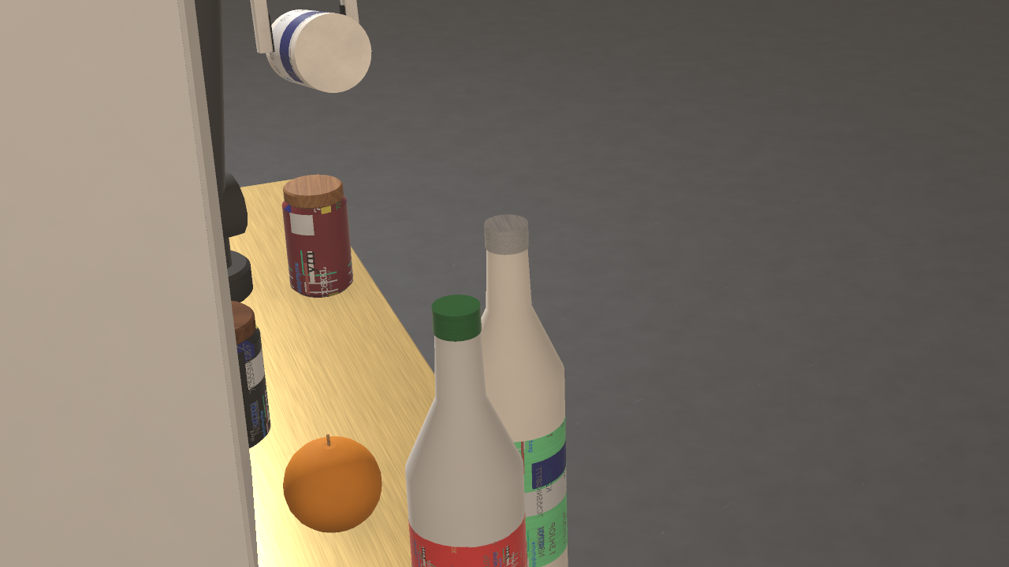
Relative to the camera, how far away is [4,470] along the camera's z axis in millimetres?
1025

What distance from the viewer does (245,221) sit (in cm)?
161.2

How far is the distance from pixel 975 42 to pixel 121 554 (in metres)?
3.771

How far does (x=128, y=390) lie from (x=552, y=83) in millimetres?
3231

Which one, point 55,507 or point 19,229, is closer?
point 19,229

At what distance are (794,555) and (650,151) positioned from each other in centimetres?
163.5

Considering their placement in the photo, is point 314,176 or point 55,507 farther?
point 314,176

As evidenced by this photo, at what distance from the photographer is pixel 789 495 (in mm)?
2340

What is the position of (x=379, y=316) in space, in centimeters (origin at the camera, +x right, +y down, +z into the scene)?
(-12.9, 3.5, 159.5)

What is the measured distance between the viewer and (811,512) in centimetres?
229.9

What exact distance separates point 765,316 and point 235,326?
1.715 m

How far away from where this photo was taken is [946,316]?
2.858m

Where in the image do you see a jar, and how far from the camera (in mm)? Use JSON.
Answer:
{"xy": [317, 235], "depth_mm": 1604}

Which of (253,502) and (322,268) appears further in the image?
(322,268)

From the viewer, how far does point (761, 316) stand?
2.879m

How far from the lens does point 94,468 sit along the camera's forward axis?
103.6cm

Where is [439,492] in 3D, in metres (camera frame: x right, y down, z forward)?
(-0.040, 0.130, 0.955)

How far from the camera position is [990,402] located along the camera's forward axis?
8.430 feet
